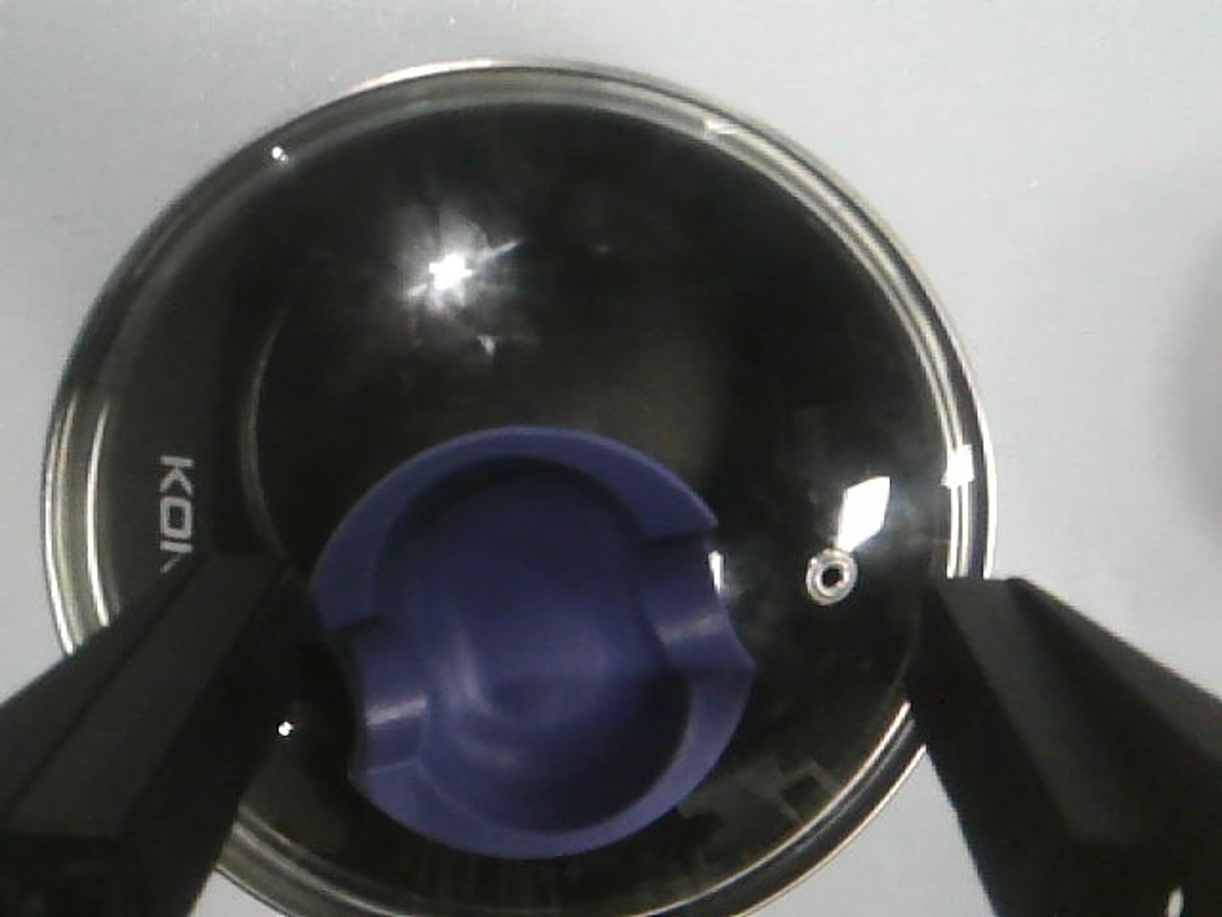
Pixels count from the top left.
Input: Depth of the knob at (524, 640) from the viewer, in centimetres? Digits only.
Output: 12.8
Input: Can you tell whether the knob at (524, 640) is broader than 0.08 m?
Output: no
